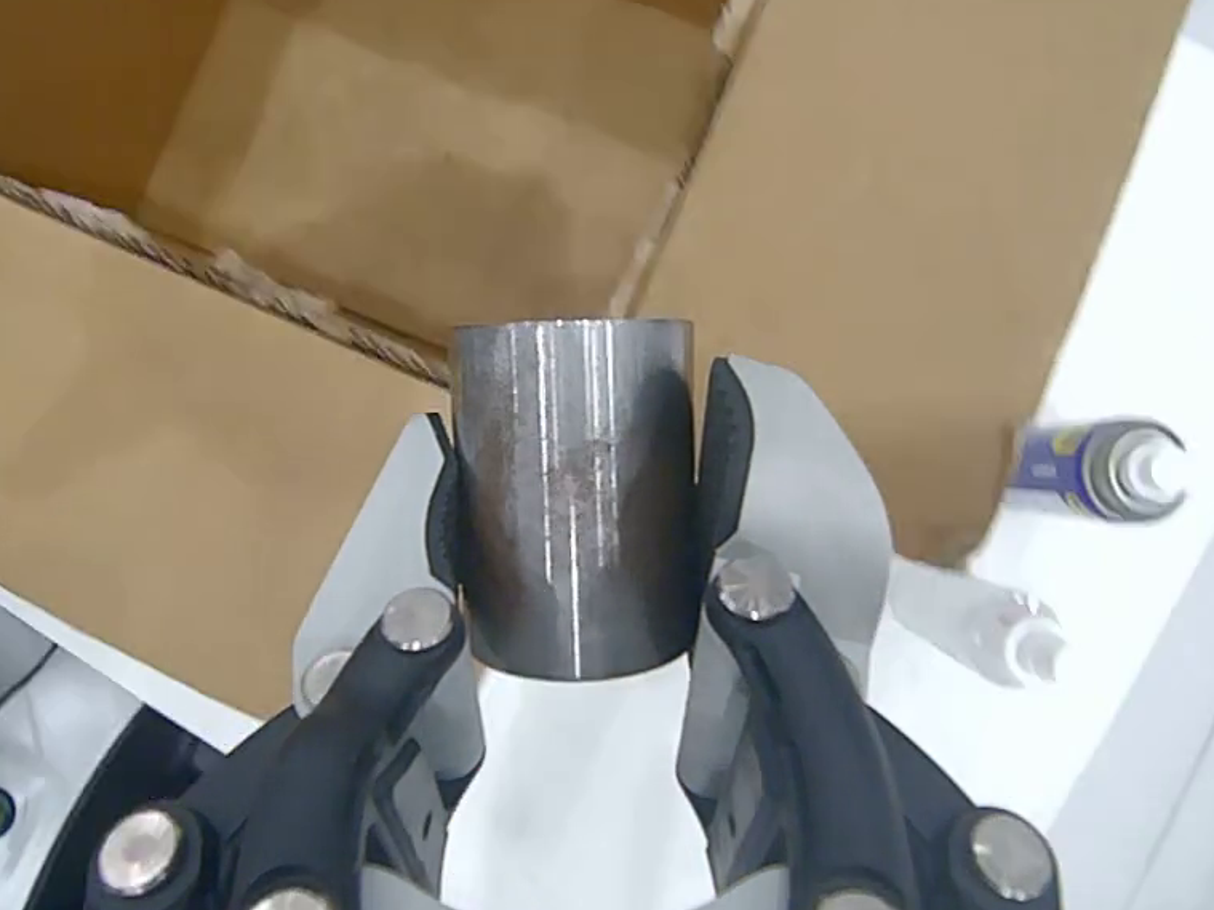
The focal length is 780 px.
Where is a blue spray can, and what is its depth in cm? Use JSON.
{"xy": [1094, 467], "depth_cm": 30.7}
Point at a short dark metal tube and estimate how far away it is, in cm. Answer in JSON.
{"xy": [570, 483], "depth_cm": 10.2}
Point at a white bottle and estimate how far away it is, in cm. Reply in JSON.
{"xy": [1010, 627], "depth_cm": 29.0}
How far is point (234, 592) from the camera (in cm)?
24.4
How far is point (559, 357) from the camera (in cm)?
10.1
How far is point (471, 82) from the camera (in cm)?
42.2
